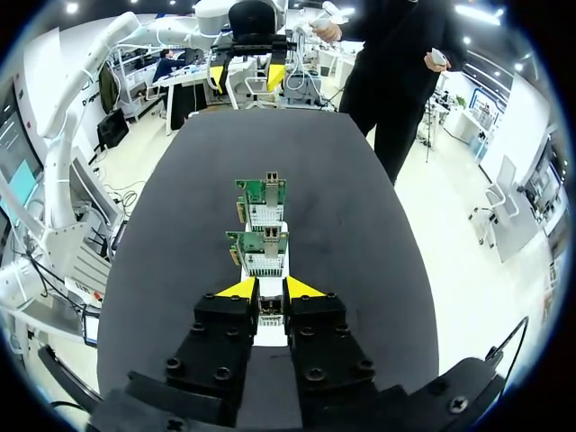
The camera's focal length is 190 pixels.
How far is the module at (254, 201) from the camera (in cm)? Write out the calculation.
Real span ≈ 6.6 cm
Opposite edges: (236, 202), (284, 200)
Apparent span = √((284 − 236)² + (202 − 200)²) = 48 px
Depth = focal length × real span ÷ apparent span = 190 × 6.6 ÷ 48 = 26.1 cm
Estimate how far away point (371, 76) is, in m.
0.609
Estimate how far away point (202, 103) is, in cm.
207.9
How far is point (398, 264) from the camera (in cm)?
30.7
